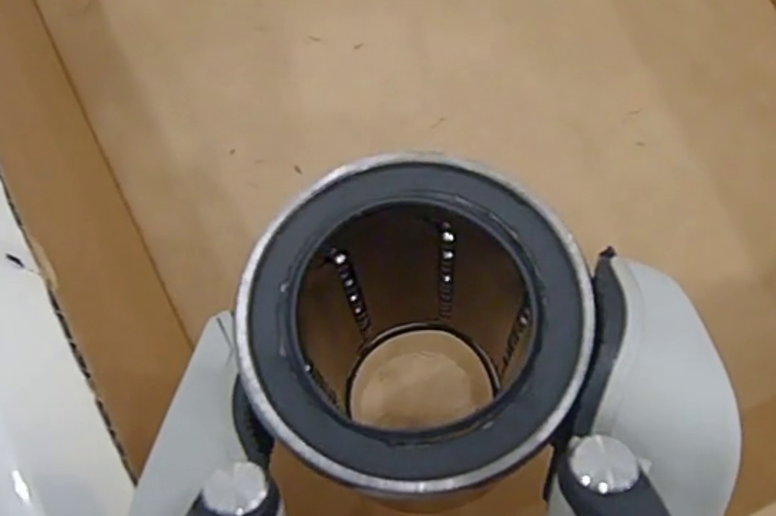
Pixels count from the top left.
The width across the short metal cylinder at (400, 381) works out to 54 mm.
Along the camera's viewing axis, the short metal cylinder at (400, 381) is 192 mm out.
